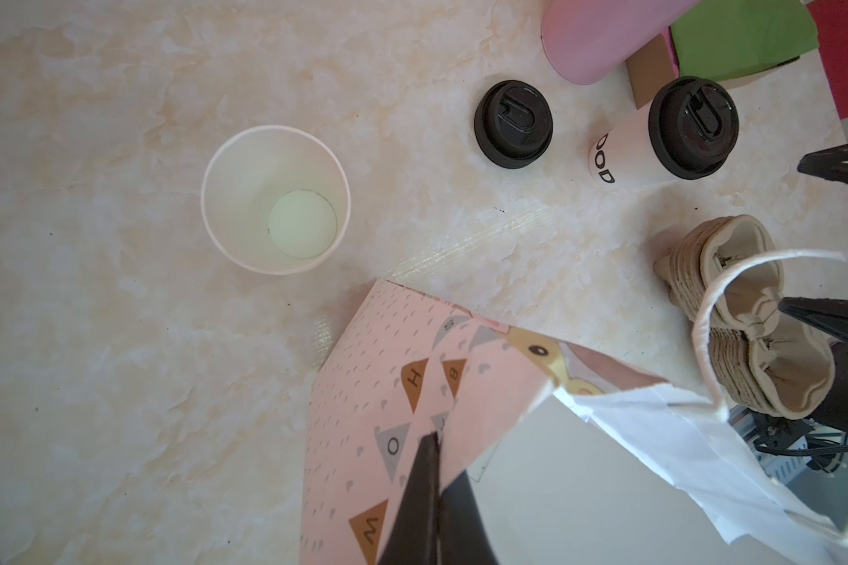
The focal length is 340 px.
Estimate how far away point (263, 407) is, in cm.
31.8
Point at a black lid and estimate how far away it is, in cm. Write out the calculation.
Location: (692, 127)
Edge pixels: (652, 147), (735, 106)
Size in pixels = √((735 - 652)² + (147 - 106)²) = 93 px
Actual size ≈ 8.4 cm
Depth = focal length × actual size / size in pixels = 340 × 8.4 / 93 = 30.7 cm
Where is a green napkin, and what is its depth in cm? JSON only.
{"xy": [743, 29], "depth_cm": 42.7}
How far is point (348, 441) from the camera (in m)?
0.151
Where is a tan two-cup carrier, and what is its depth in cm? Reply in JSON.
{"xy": [795, 371], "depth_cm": 39.3}
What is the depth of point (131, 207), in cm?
30.0
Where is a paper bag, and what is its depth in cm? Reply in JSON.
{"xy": [380, 381], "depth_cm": 16.0}
